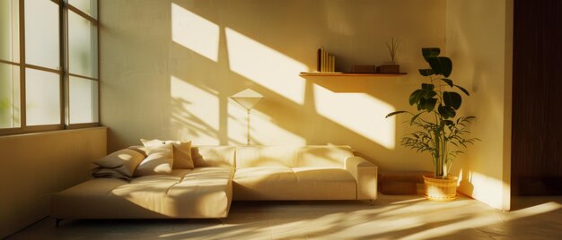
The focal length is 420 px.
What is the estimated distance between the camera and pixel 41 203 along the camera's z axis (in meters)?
4.32

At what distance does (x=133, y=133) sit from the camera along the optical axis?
6059mm

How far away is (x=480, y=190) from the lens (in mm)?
5367

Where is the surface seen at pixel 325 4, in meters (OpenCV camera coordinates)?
(0.66, -1.72, 6.20)

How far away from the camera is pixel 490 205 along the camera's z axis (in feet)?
16.9

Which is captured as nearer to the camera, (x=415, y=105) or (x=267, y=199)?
(x=267, y=199)

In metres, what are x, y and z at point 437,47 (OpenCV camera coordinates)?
(2.36, -1.10, 6.32)

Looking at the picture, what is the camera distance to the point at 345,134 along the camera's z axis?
247 inches

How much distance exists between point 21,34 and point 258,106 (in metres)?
3.07

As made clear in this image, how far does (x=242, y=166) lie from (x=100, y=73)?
246 centimetres

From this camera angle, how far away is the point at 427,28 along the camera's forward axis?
6301 mm

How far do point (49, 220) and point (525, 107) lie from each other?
614 centimetres

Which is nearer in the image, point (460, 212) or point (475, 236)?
point (475, 236)

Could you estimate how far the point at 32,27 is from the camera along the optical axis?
4.39m

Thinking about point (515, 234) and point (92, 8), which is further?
point (92, 8)

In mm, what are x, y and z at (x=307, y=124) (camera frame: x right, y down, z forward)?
(393, 60, 6215)

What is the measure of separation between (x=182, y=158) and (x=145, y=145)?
0.54 m

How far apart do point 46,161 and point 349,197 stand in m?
3.37

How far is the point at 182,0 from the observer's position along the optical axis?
6070 mm

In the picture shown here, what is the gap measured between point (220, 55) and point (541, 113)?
464 cm

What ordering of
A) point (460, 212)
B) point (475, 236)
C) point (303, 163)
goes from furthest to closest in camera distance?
point (303, 163) > point (460, 212) > point (475, 236)

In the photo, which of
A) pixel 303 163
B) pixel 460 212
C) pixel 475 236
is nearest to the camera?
pixel 475 236

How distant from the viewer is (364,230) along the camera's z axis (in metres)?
4.03
